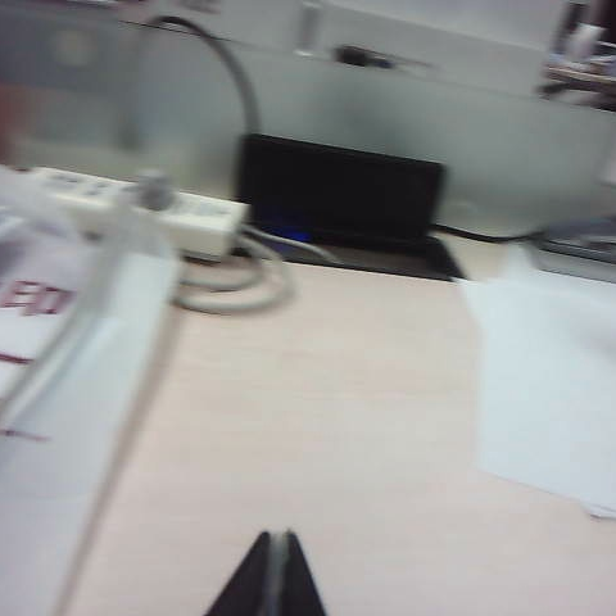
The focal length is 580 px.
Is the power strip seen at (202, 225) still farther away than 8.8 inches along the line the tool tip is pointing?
Yes.

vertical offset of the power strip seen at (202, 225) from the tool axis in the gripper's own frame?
3.8 inches down.

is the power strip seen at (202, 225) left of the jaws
Yes.

